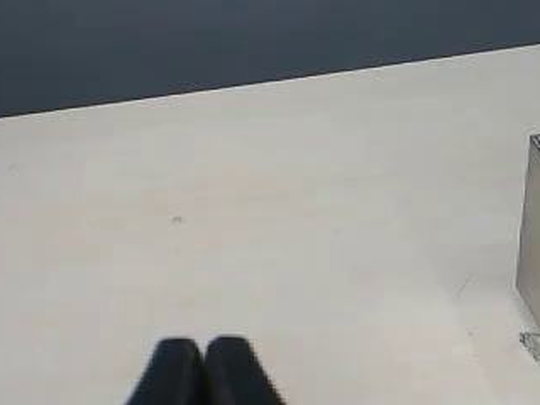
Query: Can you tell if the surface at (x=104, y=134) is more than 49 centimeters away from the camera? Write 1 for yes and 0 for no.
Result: 1
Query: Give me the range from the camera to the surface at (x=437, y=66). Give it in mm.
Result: I'd estimate 716 millimeters.
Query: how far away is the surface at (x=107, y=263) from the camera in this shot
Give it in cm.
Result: Its depth is about 50.2 centimeters.
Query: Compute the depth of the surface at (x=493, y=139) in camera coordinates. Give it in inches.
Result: It's roughly 23.6 inches from the lens.
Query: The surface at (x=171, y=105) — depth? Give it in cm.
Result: 68.9 centimeters.
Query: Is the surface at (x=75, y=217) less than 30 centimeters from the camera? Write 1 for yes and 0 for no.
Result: 0
